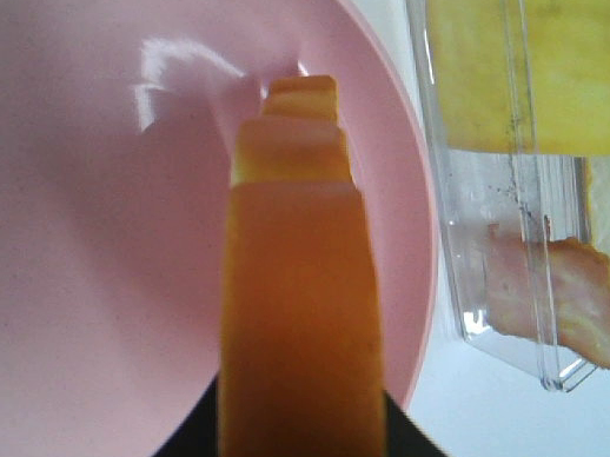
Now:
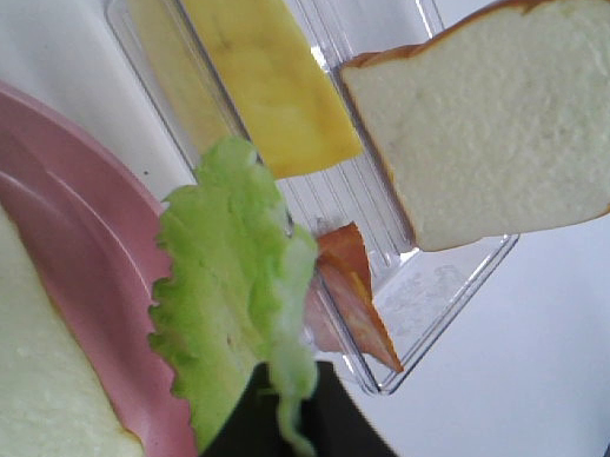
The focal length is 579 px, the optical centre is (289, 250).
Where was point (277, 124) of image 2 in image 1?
[575, 99]
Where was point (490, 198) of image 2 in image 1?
out of view
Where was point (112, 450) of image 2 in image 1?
hidden
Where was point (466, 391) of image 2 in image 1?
[584, 410]
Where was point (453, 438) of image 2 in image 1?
[561, 451]
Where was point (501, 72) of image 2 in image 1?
out of view
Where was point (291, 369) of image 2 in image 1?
moved
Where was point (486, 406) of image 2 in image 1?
[596, 430]
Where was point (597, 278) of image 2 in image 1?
out of view
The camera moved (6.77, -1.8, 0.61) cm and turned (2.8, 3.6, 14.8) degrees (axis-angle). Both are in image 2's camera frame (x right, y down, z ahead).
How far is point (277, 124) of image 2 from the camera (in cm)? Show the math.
Same point in image 1: (575, 99)
Lens distortion: small
Corrected for the turn = (575, 99) rotated by (-2.8, -3.6, -14.8) degrees = (486, 72)
Parallax in x = 486 - 277 = 209 px
Pixels from centre = 486 - 289 = 197 px
Depth = (focal length * move right - pixels from centre * move ahead) / parallax = (579 * 6.77 - 197 * 0.61) / 209 = (3919.83 - 120.17) / 209 = 3799.66 / 209 = 18.2 cm
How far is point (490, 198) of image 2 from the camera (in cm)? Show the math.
Same point in image 1: out of view, so can't triangulate
Depth ≈ 27.5 cm
